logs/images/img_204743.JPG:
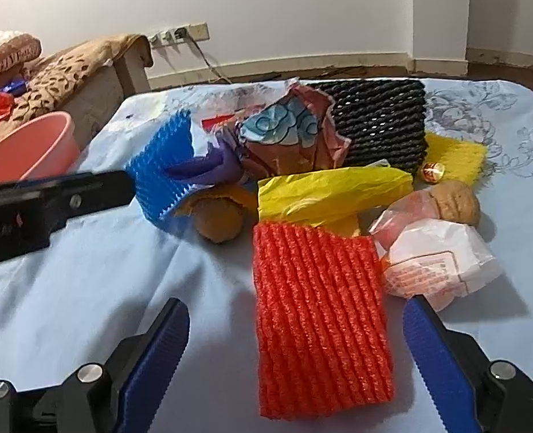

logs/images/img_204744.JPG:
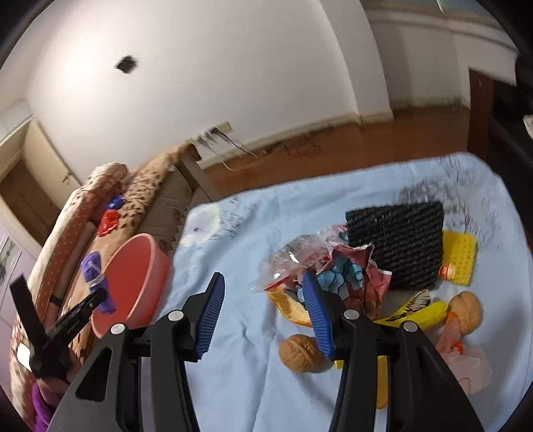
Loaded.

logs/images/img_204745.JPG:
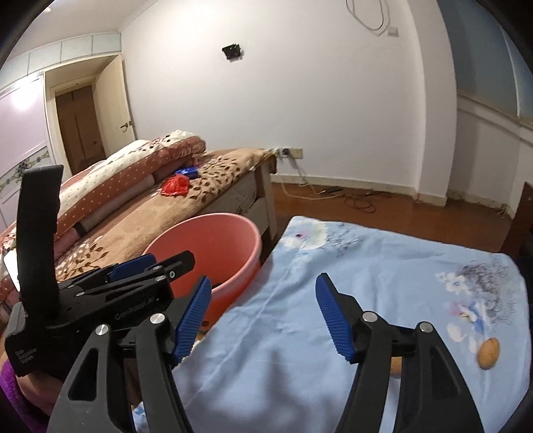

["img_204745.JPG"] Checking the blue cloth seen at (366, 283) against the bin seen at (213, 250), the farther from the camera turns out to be the bin.
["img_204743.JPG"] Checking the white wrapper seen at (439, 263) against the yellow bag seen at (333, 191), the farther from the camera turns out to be the yellow bag.
